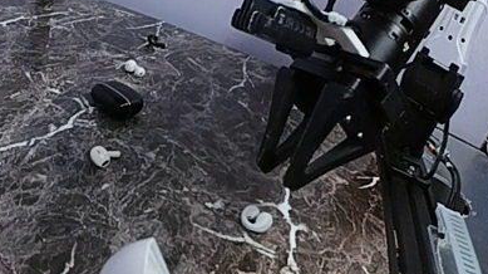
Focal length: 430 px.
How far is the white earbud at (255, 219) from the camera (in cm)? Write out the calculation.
True size ≈ 2.7 cm
Edges: (242, 212), (269, 227)
Apparent size = √((269 − 242)² + (227 − 212)²) = 31 px
Distance from the camera = focal length × true size / apparent size = 430 × 2.7 / 31 = 37.5 cm
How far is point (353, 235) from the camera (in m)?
0.39
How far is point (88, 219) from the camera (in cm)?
30.2
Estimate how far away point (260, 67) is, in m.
0.72
